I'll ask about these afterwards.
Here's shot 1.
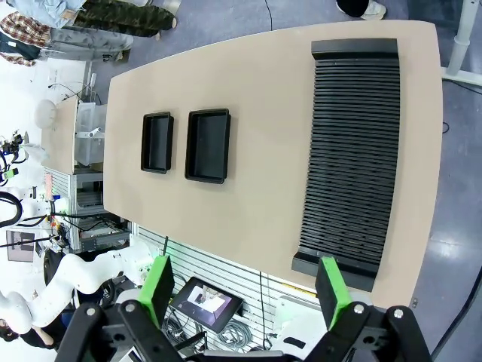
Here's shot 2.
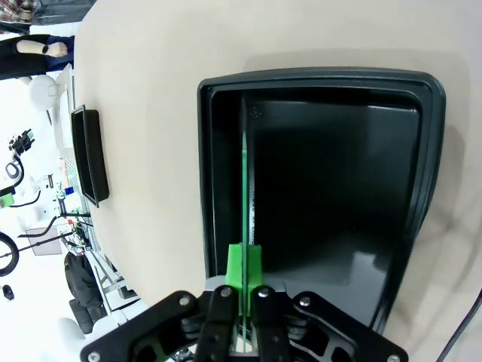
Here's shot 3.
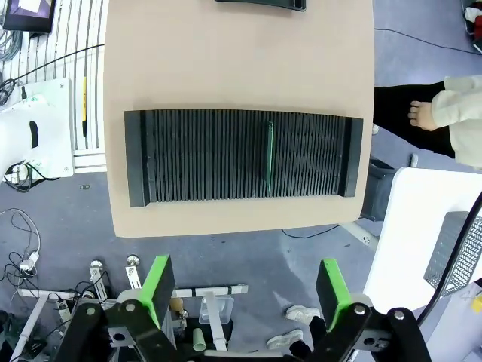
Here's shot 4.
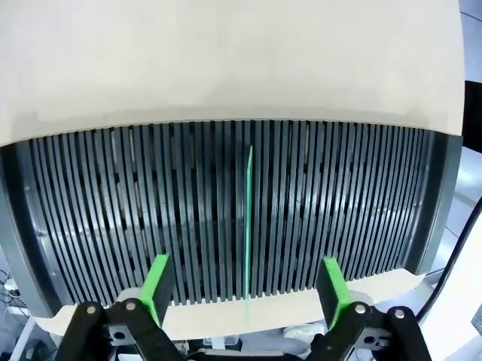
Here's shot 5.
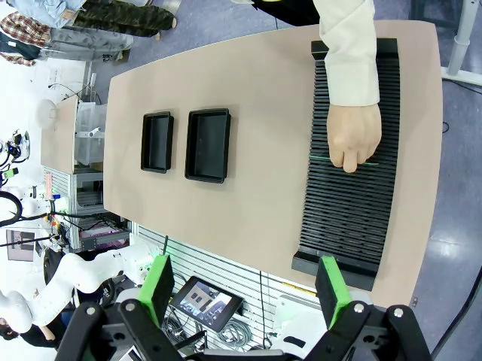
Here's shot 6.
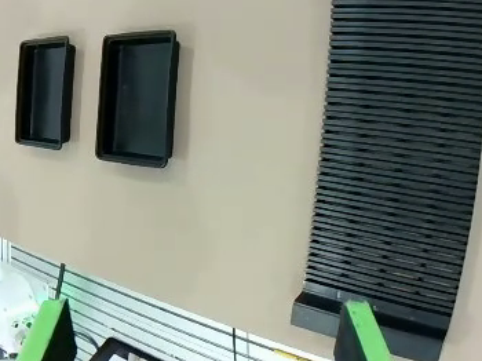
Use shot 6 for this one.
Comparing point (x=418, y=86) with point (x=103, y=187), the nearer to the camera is point (x=418, y=86).
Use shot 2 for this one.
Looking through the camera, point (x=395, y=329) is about 5.2 in away.
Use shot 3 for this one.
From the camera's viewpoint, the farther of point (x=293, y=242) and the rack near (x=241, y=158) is point (x=293, y=242).
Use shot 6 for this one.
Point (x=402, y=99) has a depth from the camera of 19.8 in.
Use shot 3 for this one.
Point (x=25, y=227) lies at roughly 51.9 in from the camera.
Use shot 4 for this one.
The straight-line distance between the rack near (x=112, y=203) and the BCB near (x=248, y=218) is 4.6 in.
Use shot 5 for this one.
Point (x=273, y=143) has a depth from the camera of 24.1 in.
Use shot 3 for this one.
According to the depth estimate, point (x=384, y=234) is 28.3 in from the camera.
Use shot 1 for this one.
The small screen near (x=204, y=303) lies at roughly 34.7 in from the camera.
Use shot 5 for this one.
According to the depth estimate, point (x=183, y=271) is 40.8 in from the camera.
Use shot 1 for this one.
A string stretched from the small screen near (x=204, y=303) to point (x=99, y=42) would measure 104.4 in.
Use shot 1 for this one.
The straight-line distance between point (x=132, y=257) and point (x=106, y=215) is 62.6 in.
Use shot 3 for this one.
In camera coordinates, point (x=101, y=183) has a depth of 53.9 in.
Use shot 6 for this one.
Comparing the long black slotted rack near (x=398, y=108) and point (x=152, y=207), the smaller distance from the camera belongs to the long black slotted rack near (x=398, y=108).
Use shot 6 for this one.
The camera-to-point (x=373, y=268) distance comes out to 21.0 in.
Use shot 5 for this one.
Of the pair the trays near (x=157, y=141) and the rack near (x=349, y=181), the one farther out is the trays.
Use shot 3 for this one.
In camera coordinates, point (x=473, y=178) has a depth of 30.4 in.
